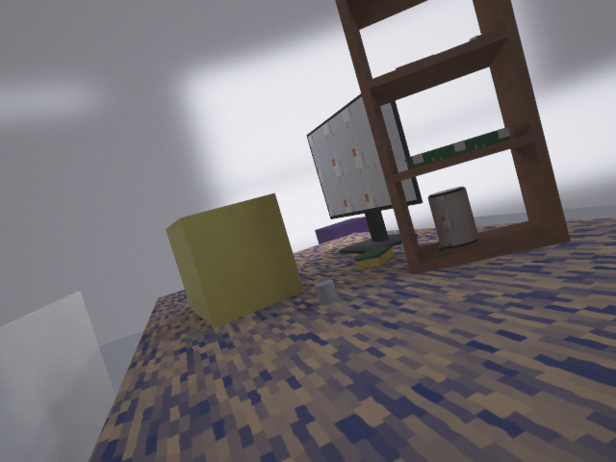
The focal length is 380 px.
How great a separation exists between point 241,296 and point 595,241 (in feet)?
1.997

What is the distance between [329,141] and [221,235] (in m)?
0.611

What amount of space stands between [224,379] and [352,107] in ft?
2.697

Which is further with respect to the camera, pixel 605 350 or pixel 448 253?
pixel 448 253

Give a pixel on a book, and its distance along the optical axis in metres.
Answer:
(458, 148), 0.686 metres

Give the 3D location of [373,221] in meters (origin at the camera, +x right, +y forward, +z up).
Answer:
(0.198, 1.151, 0.027)

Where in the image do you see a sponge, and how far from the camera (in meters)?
(373, 257), 0.851 meters

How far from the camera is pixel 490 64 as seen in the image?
29.91 inches

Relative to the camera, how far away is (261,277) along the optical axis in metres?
0.782

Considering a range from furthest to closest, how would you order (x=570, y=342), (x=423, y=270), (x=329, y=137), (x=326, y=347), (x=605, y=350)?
(x=329, y=137)
(x=423, y=270)
(x=326, y=347)
(x=570, y=342)
(x=605, y=350)

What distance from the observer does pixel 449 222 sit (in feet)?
2.423

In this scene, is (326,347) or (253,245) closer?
(326,347)

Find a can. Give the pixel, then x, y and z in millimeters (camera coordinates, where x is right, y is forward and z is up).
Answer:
(453, 218), at (279, 733, 25)

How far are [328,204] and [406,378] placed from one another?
3.446 feet

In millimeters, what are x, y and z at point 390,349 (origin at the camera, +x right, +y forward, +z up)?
(89, 414, -129)

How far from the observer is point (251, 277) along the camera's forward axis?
0.774 meters

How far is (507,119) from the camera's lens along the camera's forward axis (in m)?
0.743

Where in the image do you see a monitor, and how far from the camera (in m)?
[360,169], 1.116 m

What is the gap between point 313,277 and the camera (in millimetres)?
947

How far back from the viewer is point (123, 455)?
1.168ft

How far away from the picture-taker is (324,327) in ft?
1.801
